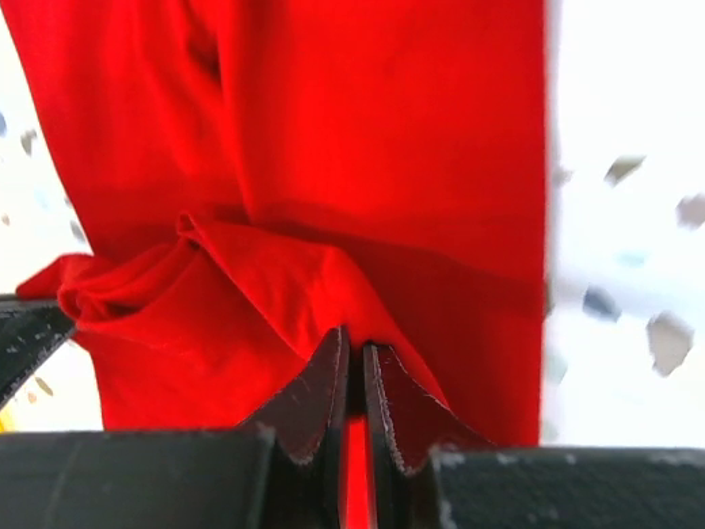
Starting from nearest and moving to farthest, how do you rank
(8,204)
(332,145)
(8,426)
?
(332,145) → (8,204) → (8,426)

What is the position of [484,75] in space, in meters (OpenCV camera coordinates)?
(0.035, -0.050, 0.141)

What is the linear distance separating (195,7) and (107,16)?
0.046 meters

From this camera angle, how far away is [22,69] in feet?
0.794

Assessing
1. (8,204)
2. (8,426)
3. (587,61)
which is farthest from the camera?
(8,426)

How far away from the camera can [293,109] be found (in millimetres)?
169

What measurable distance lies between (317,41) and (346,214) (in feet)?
0.173

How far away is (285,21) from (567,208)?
0.324 feet

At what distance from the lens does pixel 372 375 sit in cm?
10.7

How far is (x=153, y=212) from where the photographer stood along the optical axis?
0.224m

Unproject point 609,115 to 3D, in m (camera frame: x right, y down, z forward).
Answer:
(0.065, -0.038, 0.134)

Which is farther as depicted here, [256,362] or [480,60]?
[256,362]

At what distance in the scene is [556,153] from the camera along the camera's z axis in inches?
5.69

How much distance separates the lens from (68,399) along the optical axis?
37.3 cm

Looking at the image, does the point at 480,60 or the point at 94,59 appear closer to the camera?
the point at 480,60

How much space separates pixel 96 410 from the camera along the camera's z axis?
0.358 m

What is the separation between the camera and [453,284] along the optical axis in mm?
168

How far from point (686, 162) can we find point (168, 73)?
0.163m

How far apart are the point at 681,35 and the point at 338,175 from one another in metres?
0.097

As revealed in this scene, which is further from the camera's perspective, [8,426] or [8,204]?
[8,426]

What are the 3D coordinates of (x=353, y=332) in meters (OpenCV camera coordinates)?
(0.000, 0.019, 0.146)

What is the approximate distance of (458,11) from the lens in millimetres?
137

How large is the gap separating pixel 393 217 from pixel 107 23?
0.129m
